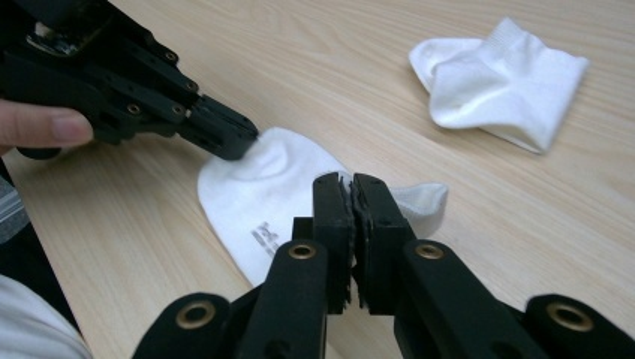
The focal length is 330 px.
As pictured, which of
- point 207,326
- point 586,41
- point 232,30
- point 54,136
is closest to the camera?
point 207,326

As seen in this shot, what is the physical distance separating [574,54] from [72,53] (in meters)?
0.303

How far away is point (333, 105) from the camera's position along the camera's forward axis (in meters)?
0.230

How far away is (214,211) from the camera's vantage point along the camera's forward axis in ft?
0.618

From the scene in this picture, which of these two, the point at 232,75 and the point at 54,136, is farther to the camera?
the point at 232,75

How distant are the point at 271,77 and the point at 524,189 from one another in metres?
0.190

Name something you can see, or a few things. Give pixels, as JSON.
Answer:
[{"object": "cuff", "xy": [423, 199]}]

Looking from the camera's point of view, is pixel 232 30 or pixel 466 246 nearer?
pixel 466 246

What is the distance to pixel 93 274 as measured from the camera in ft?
0.600

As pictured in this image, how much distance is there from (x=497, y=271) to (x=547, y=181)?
0.061 meters

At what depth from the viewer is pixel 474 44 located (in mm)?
227

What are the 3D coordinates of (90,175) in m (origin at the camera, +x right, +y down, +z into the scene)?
(-0.159, -0.002, 0.227)

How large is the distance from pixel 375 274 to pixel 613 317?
0.439 feet

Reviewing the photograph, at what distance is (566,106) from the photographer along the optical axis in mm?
190

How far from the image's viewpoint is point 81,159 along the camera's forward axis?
9.32 inches

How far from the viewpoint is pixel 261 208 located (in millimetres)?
186

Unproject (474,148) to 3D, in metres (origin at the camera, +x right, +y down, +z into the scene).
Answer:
(0.093, -0.018, 0.193)

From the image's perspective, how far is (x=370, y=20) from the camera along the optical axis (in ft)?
0.924
